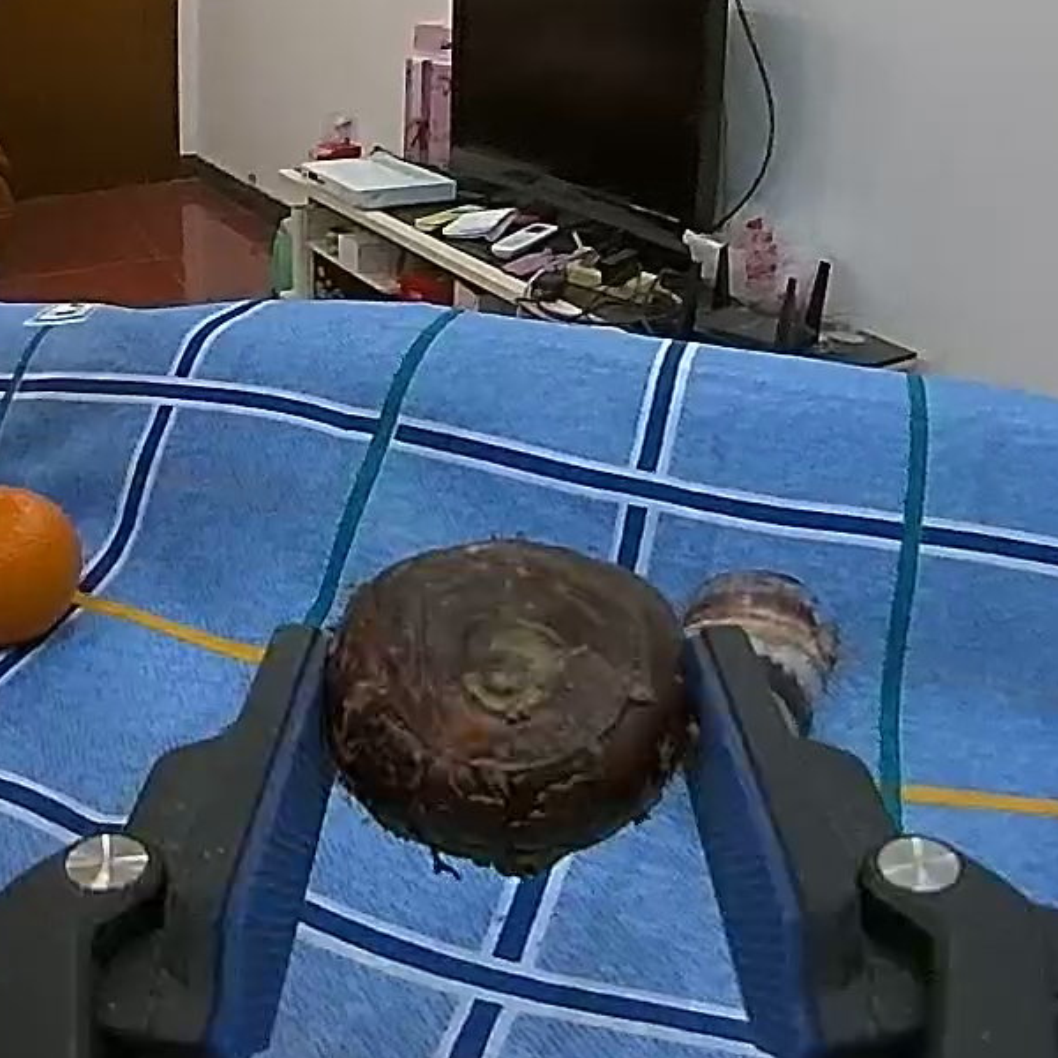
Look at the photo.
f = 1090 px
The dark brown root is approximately 3.8 centimeters in width.
